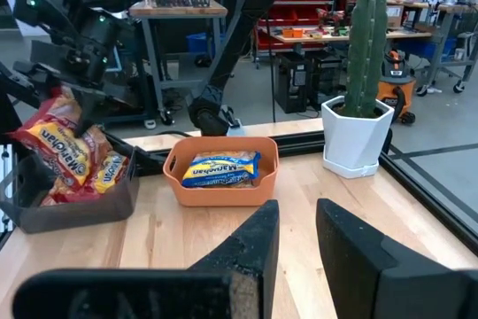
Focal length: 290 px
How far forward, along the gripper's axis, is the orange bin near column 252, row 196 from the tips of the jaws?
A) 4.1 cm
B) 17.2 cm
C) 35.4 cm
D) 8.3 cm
C) 35.4 cm
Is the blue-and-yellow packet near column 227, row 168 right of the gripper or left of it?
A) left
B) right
A) left
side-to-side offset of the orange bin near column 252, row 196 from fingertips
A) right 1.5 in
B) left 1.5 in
B) left 1.5 in
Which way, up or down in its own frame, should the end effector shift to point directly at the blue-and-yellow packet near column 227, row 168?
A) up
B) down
B) down
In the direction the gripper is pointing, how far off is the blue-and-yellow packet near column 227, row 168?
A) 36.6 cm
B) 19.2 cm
A) 36.6 cm
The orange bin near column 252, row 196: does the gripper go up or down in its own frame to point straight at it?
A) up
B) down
B) down
